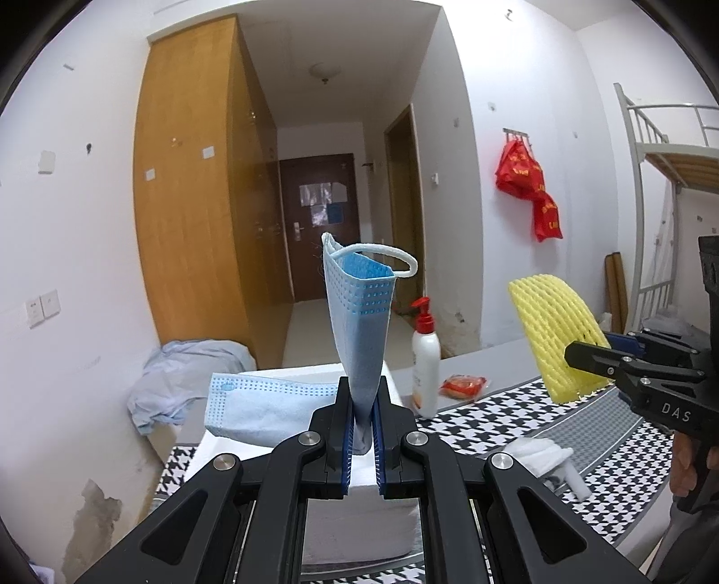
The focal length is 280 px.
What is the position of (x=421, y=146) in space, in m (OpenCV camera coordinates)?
(0.457, -1.257, 1.797)

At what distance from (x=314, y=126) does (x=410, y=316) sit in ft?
9.578

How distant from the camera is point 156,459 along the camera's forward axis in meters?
0.952

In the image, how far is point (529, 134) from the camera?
1176 millimetres

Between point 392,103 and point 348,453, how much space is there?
2.912 m

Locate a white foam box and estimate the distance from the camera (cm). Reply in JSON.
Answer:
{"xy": [315, 373], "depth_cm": 30.4}

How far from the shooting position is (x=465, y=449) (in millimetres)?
350

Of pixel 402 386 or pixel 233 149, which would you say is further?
pixel 233 149

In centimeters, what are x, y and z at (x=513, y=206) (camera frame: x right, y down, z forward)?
(85.1, -59.2, 129.7)

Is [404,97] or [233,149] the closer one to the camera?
[233,149]

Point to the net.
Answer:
(557, 337)

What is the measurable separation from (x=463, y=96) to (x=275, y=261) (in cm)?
212.8

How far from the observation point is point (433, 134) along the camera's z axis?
157.6cm

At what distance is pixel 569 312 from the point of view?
16.9 centimetres

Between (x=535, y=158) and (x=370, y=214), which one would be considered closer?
(x=535, y=158)

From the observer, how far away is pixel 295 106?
2.522 metres

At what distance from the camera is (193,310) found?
1.277m

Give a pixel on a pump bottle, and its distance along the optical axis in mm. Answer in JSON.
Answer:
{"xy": [425, 355], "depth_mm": 399}

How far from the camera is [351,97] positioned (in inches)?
95.98

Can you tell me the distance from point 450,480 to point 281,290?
2.914 meters
